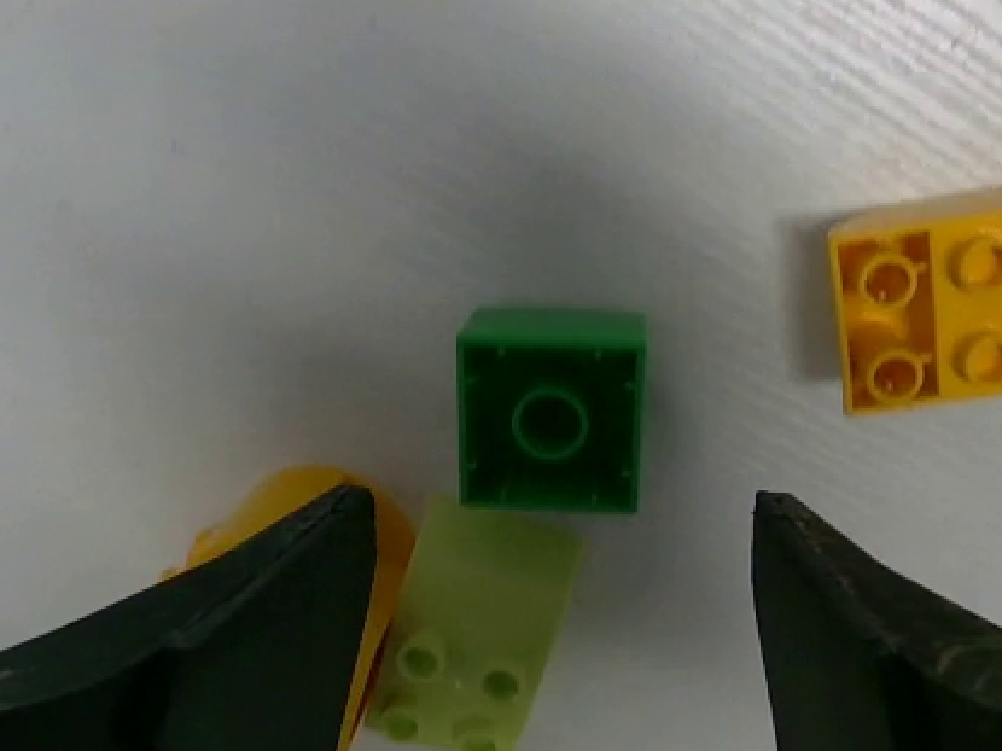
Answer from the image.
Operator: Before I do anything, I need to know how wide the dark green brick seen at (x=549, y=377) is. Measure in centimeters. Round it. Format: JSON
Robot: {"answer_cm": 3}
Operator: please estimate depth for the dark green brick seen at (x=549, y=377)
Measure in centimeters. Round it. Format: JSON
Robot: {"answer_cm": 16}
